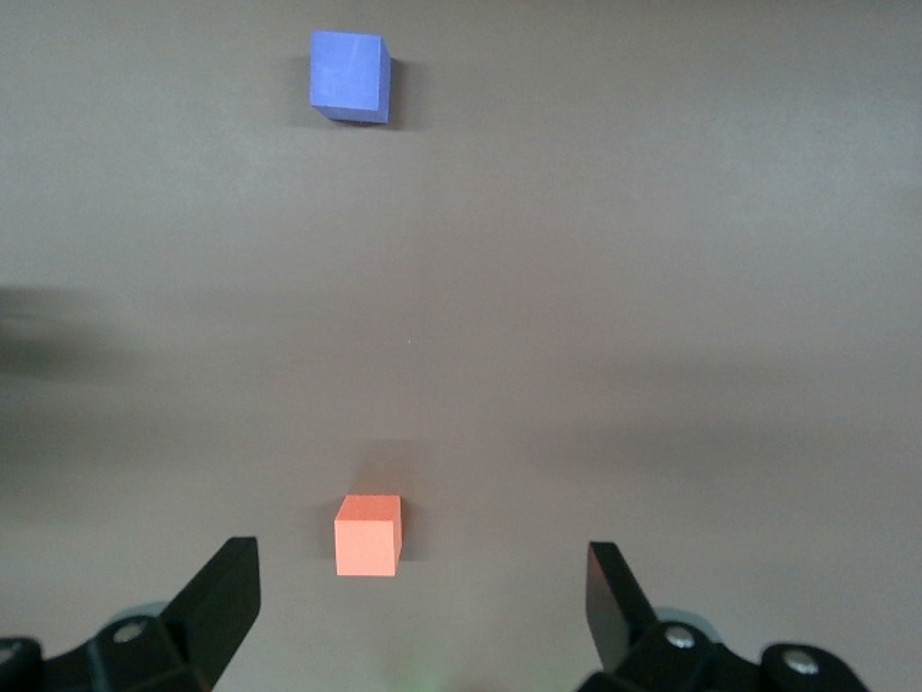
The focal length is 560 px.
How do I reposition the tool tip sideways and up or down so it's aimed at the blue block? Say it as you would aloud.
Eight centimetres left, twenty-seven centimetres up
